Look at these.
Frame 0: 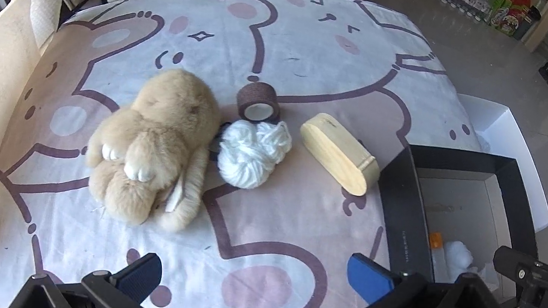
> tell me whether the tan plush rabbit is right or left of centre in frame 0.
left
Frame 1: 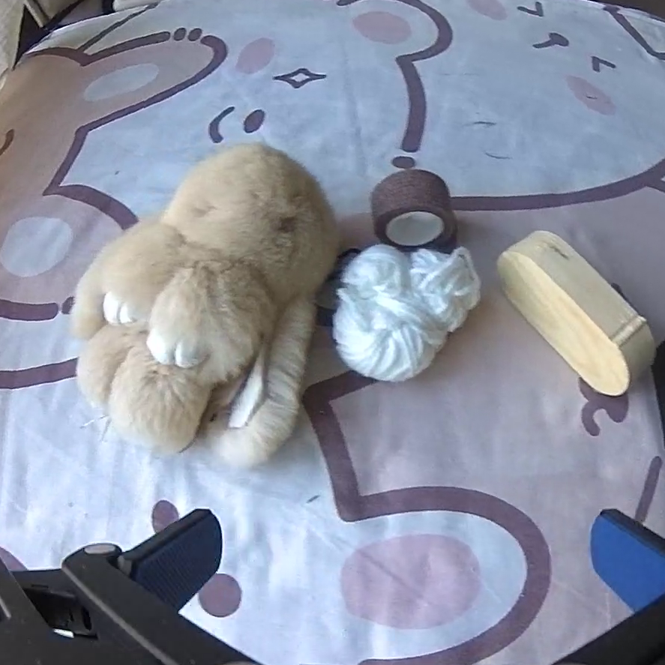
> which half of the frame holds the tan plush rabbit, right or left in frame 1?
left
